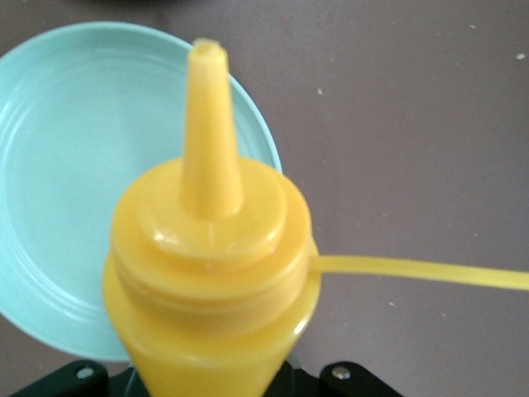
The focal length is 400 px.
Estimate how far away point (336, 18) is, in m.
0.243
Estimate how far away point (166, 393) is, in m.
0.093
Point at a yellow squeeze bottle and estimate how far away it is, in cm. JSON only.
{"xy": [212, 283], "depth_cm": 9.6}
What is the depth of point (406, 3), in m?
0.242
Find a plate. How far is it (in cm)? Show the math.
Position in the image: (76, 112)
Edges: (17, 326), (96, 23)
Span in the image = √((96 - 17)² + (326 - 23)²) = 313 px
Actual span ≈ 18.6 cm
Distance = focal length · actual span / span in the image = 400 · 18.6 / 313 = 23.8 cm
